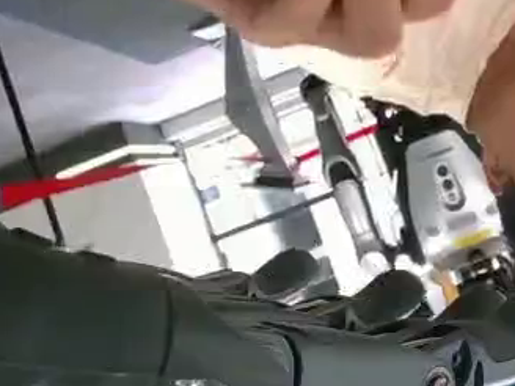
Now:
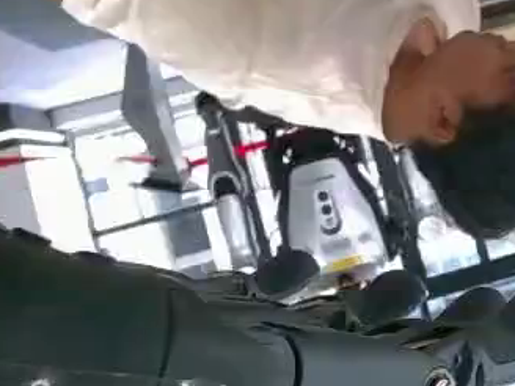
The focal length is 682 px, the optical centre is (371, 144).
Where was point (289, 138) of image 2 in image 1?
[400, 116]
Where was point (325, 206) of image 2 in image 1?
[446, 181]
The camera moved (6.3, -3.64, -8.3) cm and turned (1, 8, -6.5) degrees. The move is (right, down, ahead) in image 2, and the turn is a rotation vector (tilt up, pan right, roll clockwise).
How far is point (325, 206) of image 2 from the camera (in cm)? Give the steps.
Match in image 1: (446, 181)
Lens distortion: small
With the camera's turn undone = (446, 181) rotated by (-1, -8, 6.5) degrees = (345, 196)
Shift in x = 345 - 325 = 20 px
Pixels from centre = 345 - 371 = -26 px
Depth = (focal length × move right - pixels from centre × move ahead) / shift = (682 × 6.3 - (-26) × (-8.3)) / 20 = (4296.6 - 215.8) / 20 = 4080.8 / 20 = 204.0 cm
